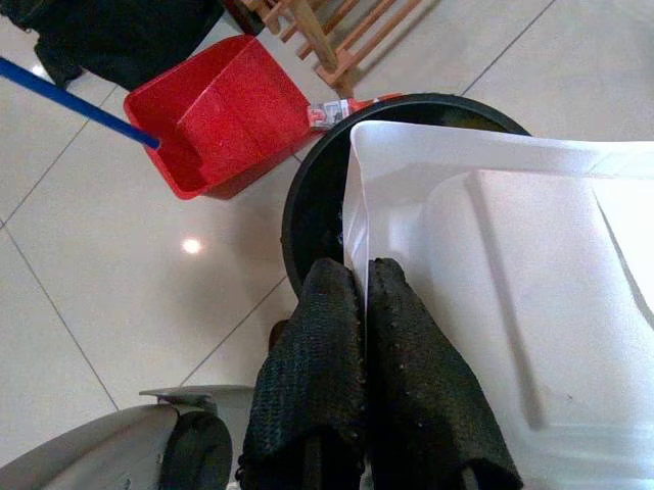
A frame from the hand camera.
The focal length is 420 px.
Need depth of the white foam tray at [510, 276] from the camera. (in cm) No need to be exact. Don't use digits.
ten centimetres

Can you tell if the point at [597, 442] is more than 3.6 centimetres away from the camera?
yes

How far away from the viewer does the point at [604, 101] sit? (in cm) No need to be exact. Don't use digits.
fifty-six centimetres

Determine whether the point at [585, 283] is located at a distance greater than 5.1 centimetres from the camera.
yes

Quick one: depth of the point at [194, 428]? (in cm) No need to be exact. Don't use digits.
thirty-three centimetres

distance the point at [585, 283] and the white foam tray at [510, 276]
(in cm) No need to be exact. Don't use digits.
two centimetres

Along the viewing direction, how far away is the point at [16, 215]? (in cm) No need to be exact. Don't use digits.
ninety-one centimetres

